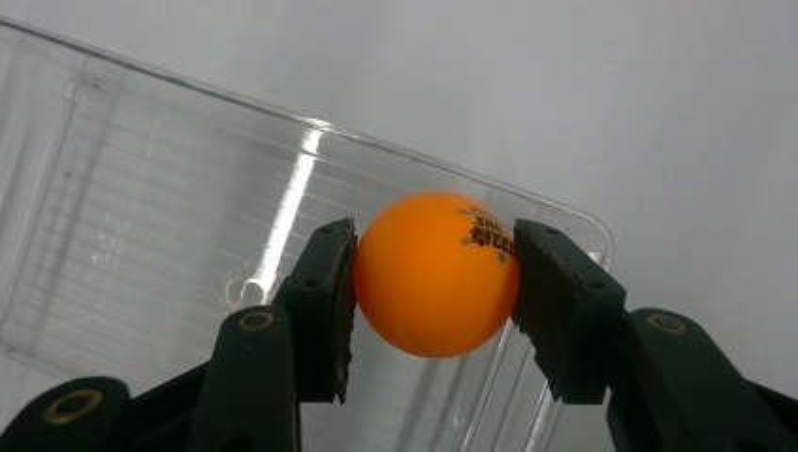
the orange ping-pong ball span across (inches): 1.3
